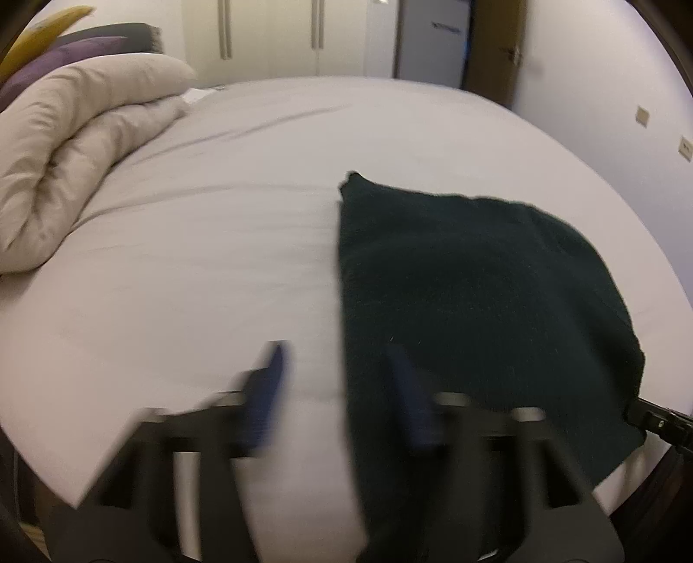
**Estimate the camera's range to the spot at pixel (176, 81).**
Approx. 43.4 cm.

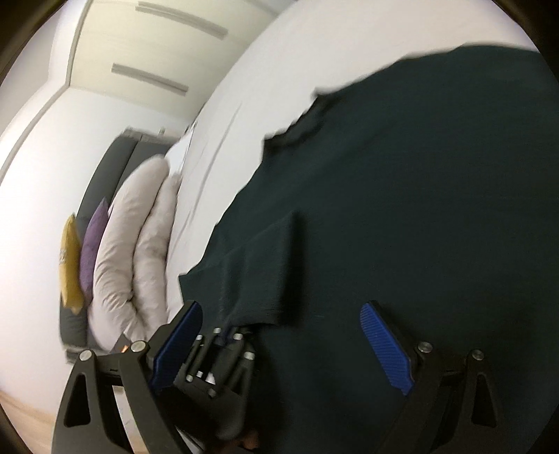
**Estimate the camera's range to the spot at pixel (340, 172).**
Approx. 17.0 cm.

